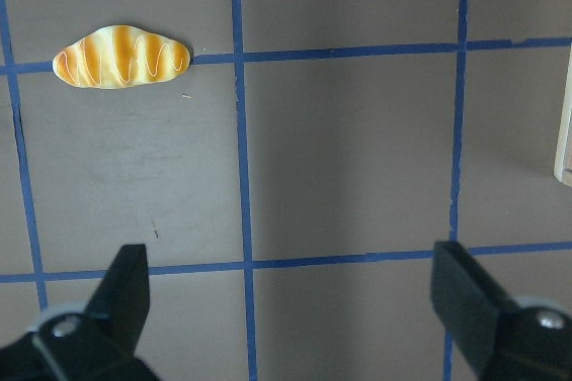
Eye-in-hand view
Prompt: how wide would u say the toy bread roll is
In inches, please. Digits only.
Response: 2.4

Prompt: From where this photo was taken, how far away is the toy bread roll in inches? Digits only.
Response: 18.2

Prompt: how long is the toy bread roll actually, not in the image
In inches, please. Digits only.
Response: 5.2

